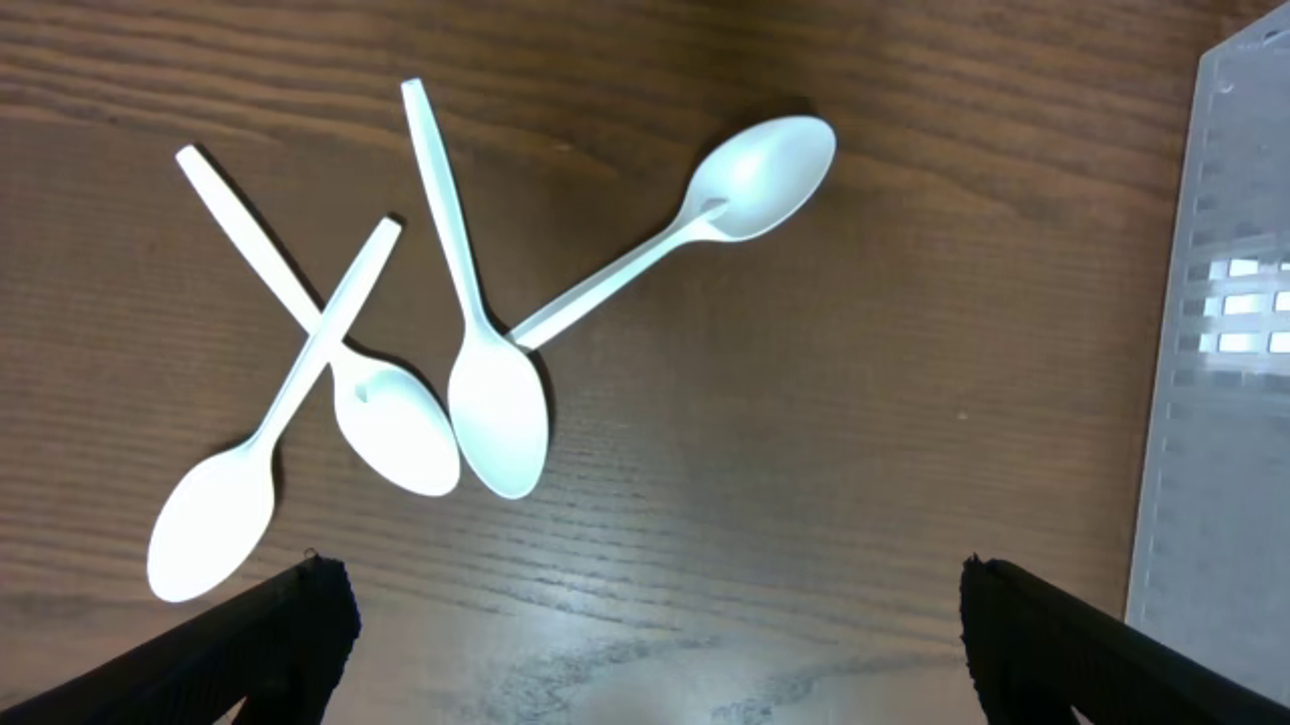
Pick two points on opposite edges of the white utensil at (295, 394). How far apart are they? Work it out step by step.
Actual size ≈ 16.0 cm
Opposite edges: (161, 596), (388, 256)
Apparent size = √((388 − 161)² + (596 − 256)²) = 409 px
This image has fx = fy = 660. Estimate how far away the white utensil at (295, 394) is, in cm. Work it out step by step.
Depth = focal length × actual size / apparent size = 660 × 16.0 / 409 = 25.8 cm
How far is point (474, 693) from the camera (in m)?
0.27
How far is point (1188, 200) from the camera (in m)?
0.26
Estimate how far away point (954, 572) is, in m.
0.27
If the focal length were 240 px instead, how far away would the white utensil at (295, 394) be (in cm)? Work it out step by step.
Depth = focal length × actual size / apparent size = 240 × 16.0 / 409 = 9.4 cm
